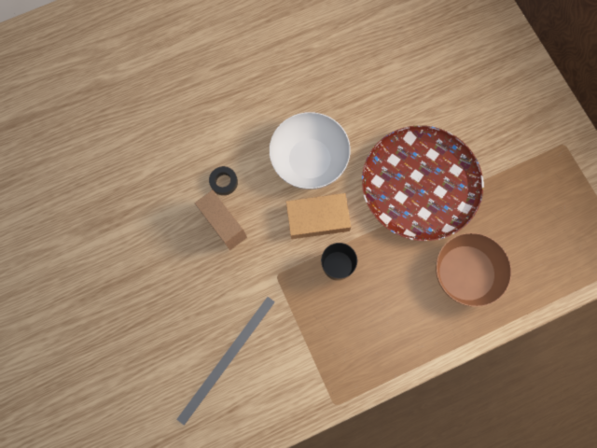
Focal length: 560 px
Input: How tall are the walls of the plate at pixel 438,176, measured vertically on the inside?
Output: Approx. 1 inch.
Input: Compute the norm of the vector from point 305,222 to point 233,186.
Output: Approx. 7 inches.
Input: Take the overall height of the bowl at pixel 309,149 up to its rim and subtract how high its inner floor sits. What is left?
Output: Approx. 2 inches.
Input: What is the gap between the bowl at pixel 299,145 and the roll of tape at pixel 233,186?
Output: Approx. 3 inches.
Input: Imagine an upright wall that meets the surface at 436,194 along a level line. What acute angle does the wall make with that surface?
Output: Approx. 90°.
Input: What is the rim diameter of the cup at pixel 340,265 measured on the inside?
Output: Approx. 3 inches.
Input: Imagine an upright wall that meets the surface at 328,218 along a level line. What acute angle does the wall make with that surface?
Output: Approx. 90°.
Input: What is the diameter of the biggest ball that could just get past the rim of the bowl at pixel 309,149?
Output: Approx. 6 inches.
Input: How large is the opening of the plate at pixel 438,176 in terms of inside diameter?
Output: Approx. 9 inches.
